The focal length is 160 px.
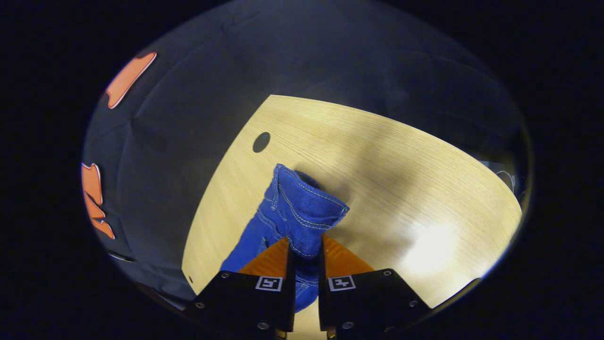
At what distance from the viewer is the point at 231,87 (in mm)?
299

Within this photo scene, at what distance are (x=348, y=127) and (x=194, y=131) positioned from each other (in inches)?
14.17

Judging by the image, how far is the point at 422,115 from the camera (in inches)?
19.00

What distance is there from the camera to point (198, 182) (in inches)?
15.49

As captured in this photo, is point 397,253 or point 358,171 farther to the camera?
point 358,171

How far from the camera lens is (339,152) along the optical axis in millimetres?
209

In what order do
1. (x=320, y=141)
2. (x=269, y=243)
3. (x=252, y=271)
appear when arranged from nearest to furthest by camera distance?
(x=252, y=271)
(x=269, y=243)
(x=320, y=141)

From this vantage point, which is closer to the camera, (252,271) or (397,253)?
(252,271)

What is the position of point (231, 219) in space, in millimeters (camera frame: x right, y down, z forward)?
(-152, 112, 285)

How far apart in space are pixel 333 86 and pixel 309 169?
39.8 centimetres

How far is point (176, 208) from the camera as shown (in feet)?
1.176

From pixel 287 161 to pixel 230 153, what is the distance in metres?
0.232

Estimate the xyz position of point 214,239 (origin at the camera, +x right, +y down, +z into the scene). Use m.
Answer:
(-0.223, 0.189, 0.301)

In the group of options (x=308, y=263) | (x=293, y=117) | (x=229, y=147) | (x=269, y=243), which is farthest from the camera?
(x=229, y=147)

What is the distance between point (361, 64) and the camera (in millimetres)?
348

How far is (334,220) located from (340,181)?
0.245ft

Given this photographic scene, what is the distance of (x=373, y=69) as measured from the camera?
1.174ft

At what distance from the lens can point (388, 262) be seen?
0.389ft

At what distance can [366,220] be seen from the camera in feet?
0.507

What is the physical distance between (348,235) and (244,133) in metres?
0.383

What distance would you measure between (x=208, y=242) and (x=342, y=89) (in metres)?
0.689

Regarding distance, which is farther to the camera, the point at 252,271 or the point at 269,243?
the point at 269,243

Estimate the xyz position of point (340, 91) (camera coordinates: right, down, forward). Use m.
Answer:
(0.133, -0.327, 0.447)
